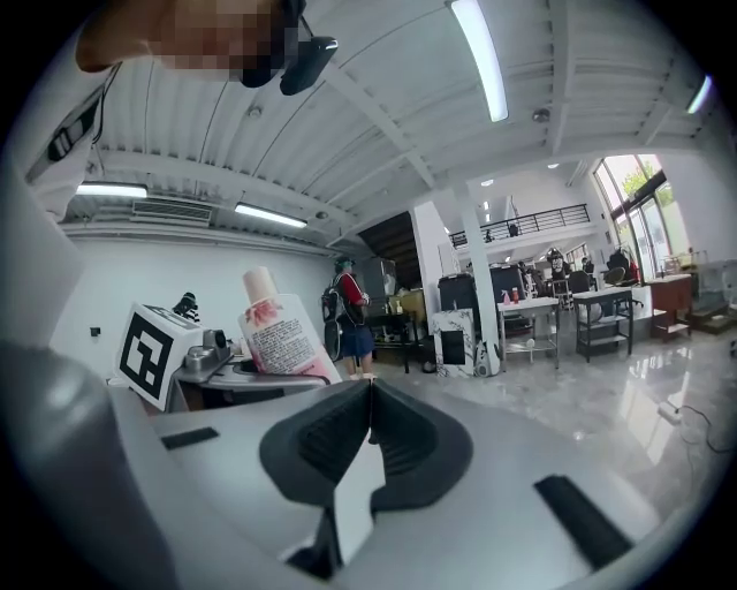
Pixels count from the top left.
The distance from the camera to the spot at pixel column 424, row 354 is 2.75 m.
In camera coordinates, the spot at pixel column 501, row 297 has a depth of 2.18 m.
The range from the camera to the spot at pixel column 295, row 231 is 3.80 m.
Comparing the spot at pixel column 390, row 319 with the spot at pixel column 438, row 294, the nearer to the camera is the spot at pixel column 390, row 319.
Of the spot at pixel column 449, row 249 and the spot at pixel column 235, row 219, the one sitting further away is the spot at pixel column 449, row 249.
The actual distance between the spot at pixel column 438, row 294 and the spot at pixel column 449, row 249 is close to 1.33 m.
